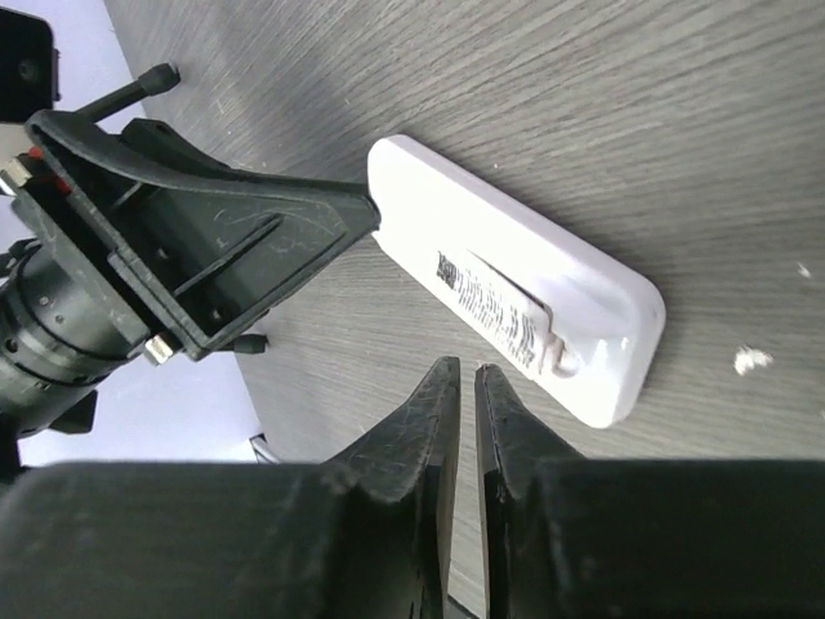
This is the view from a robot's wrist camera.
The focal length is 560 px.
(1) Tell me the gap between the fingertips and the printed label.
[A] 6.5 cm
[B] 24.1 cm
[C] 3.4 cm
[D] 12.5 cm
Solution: C
